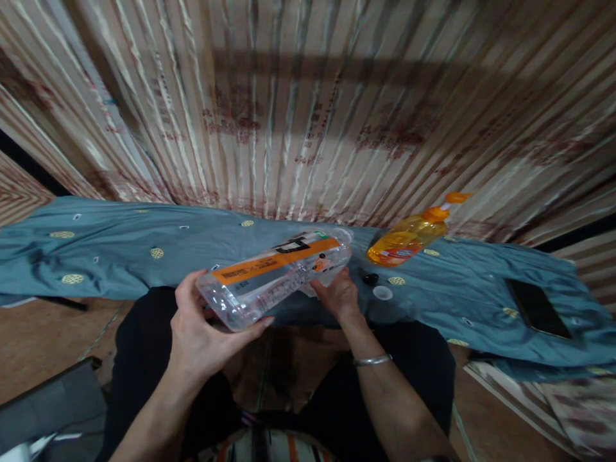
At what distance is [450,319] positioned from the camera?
47.7 cm

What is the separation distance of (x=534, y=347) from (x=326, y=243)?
1.851 feet

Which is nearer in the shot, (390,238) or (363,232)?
(390,238)

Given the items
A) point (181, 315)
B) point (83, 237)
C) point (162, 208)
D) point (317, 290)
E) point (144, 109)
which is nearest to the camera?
point (181, 315)

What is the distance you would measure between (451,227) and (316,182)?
78.0cm

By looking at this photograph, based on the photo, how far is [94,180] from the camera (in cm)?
94.2

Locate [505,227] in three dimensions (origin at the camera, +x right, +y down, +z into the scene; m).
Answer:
(0.933, -0.019, 1.127)

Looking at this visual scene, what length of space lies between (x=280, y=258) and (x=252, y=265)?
3.3 centimetres

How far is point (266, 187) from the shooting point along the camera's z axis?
950 mm

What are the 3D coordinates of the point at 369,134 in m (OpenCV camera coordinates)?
(0.204, -0.437, 0.753)

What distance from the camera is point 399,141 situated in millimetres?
765

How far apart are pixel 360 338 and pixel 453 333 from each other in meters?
0.261

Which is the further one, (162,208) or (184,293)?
(162,208)

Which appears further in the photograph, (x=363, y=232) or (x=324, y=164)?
(x=324, y=164)

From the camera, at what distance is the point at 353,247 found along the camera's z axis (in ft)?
2.004

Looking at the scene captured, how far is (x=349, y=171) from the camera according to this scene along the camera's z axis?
88.1 centimetres

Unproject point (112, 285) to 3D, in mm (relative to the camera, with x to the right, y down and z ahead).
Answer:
(-417, 155, 382)

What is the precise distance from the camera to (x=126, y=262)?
42.7cm

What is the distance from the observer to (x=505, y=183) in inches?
39.77

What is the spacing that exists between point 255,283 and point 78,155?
1.315 meters

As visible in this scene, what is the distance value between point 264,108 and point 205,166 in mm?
418

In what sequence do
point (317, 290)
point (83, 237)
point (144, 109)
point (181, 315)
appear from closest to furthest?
point (181, 315) → point (317, 290) → point (83, 237) → point (144, 109)

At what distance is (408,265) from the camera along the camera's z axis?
58.0cm
